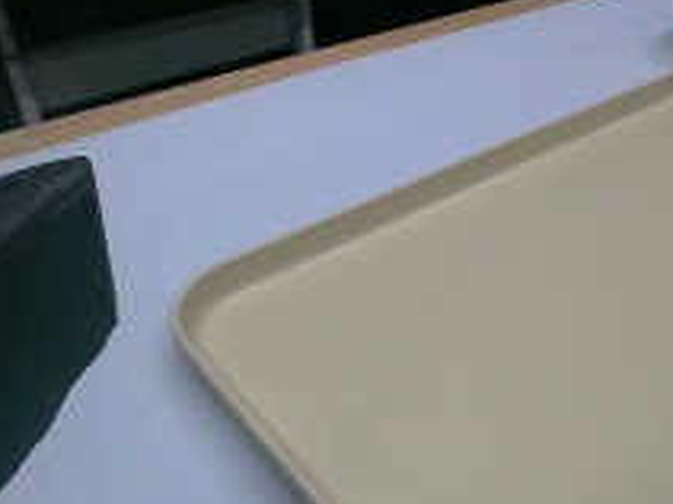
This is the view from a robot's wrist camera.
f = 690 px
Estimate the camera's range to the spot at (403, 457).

204mm

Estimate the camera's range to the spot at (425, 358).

237mm

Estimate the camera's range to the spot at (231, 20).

1789mm

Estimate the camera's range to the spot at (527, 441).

204mm

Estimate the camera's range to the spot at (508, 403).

217mm

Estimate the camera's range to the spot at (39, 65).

1607mm

